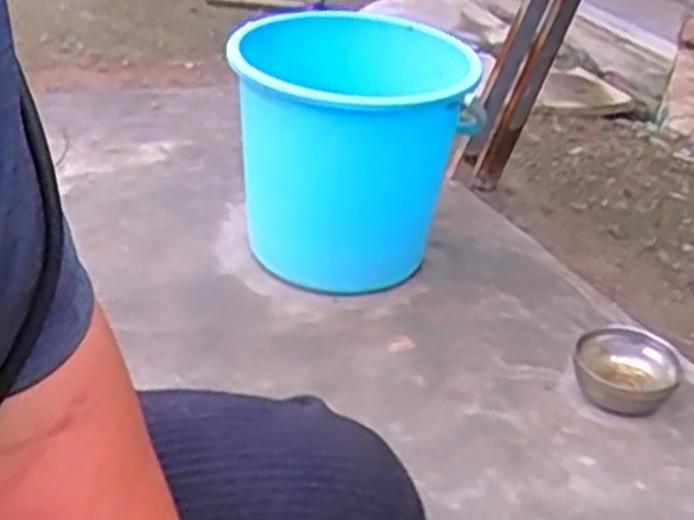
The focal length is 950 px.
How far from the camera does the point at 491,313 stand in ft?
4.389

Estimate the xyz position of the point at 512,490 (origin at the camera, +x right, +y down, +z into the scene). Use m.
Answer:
(0.181, 0.252, 1.046)

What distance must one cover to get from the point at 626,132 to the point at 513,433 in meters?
1.157

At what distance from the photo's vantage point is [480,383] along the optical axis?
1.205 metres

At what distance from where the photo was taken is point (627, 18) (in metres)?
2.241

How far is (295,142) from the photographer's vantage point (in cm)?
125.2

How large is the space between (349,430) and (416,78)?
3.412ft

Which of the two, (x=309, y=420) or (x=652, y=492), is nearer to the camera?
(x=309, y=420)

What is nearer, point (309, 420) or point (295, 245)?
point (309, 420)

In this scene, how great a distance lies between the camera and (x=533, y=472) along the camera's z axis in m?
1.072

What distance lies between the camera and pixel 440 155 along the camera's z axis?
1.421 metres

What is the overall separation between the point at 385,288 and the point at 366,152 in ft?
0.777

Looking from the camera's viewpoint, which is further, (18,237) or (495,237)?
(495,237)

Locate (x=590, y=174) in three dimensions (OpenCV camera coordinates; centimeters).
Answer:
(47.6, -16.7, 187.9)

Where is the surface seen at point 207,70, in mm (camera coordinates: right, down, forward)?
(-336, -458, 2278)

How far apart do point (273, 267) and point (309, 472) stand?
1.050 metres

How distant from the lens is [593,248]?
151.1 centimetres

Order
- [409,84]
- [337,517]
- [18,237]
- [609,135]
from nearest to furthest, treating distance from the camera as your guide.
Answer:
1. [18,237]
2. [337,517]
3. [409,84]
4. [609,135]

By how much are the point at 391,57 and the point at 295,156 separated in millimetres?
237

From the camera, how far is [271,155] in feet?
4.261

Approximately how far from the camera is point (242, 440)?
1.207 feet

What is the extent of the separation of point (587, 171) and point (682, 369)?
2.437ft

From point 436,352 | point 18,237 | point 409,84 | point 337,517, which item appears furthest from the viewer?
point 409,84
